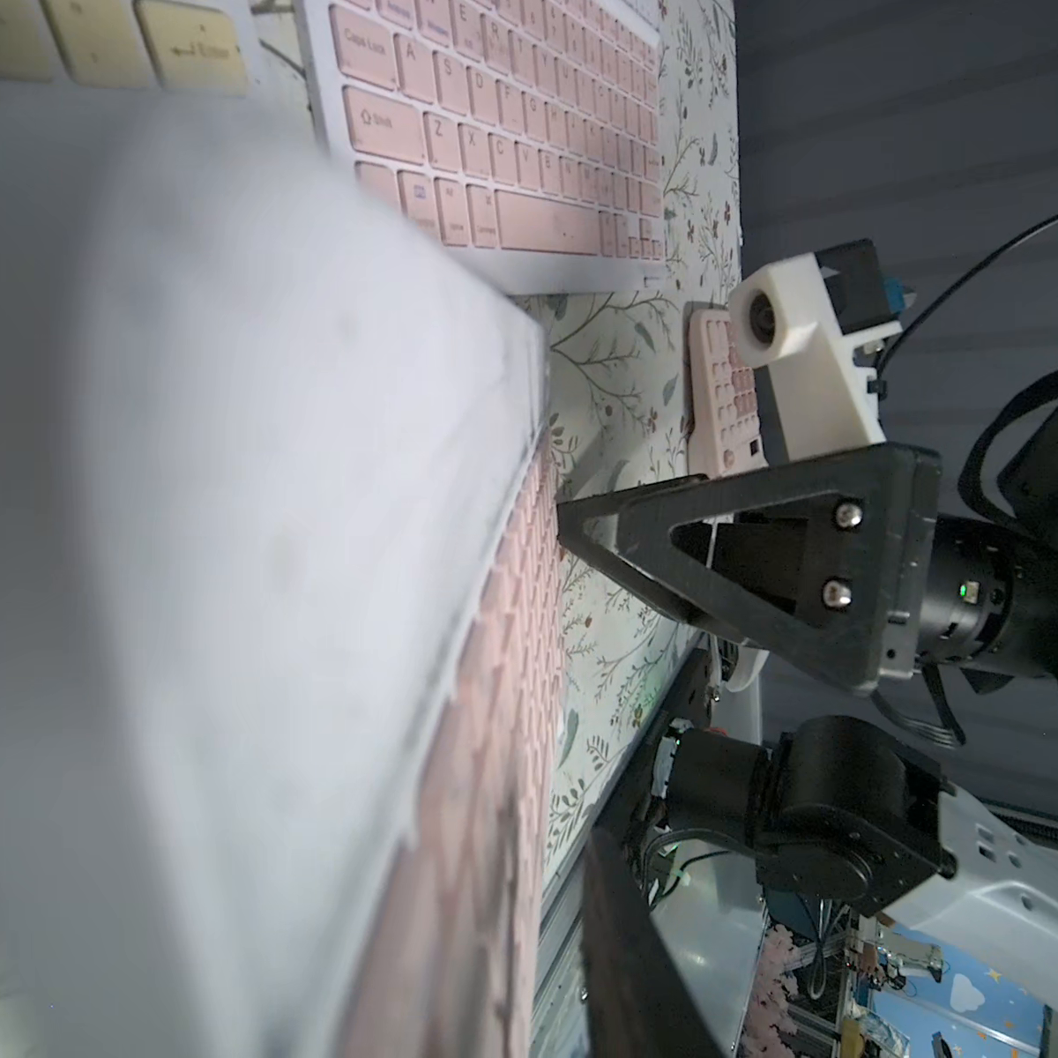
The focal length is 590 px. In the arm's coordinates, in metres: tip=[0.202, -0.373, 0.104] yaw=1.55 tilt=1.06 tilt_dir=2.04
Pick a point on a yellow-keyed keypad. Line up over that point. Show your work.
Yellow-keyed keypad: pixel (211, 75)
Spot straight below the gripper: (209, 744)
Offset right in the picture ≈ -0.002 m
Offset up in the picture ≈ 0.141 m
Picture right, in the arm's axes = (cos(yaw), sin(yaw)) = (cos(1.55), sin(1.55)) = (0.021, 1.000)
Picture up, in the arm's axes = (-sin(yaw), cos(yaw)) = (-1.000, 0.021)
Move = offset right × picture right + offset up × picture up = -0.002 × (0.021, 1.000) + 0.141 × (-1.000, 0.021) = (-0.141, 0.001) m
Target = tip + move = (0.202, -0.373) + (-0.141, 0.001) = (0.061, -0.372) m
Length of the move = √((-0.141)² + 0.001²) = 0.141 m
Lined up before moving (within 0.02 m)? 0.141 ≥ 0.02, so no
